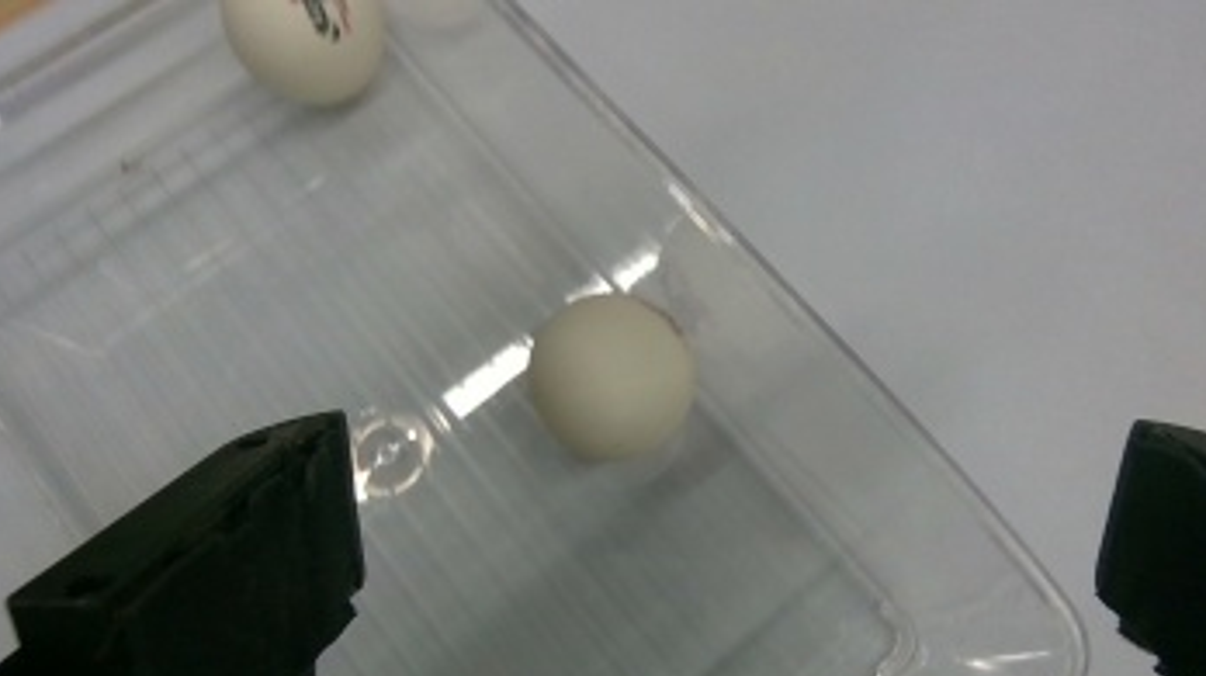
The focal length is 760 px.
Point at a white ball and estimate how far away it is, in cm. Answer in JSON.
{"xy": [303, 43], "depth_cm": 19.2}
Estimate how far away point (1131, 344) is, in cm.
21.3
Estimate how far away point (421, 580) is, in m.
0.194
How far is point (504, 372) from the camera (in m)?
0.207
